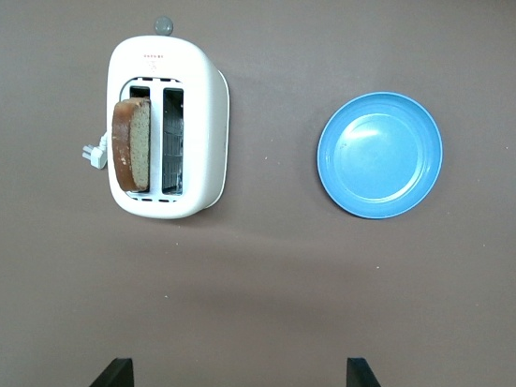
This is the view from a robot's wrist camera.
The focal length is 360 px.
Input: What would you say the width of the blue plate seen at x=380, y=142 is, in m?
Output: It's about 0.196 meters across.
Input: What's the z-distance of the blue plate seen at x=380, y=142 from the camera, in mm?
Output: Approximately 585 millimeters.
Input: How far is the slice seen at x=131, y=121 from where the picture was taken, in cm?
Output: Maybe 38.7 centimeters.
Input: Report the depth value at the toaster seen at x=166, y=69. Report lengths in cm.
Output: Around 43.1 centimeters.
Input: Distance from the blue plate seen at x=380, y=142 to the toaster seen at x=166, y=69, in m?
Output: The distance is about 0.346 meters.
